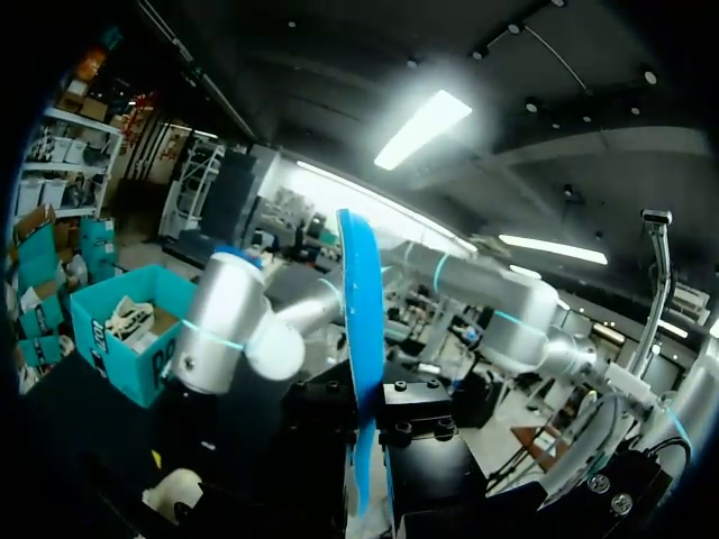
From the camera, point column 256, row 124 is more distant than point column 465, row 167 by 3.0 feet.
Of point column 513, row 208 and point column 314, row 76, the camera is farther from point column 513, row 208.
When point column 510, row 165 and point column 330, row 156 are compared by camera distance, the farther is point column 330, row 156.
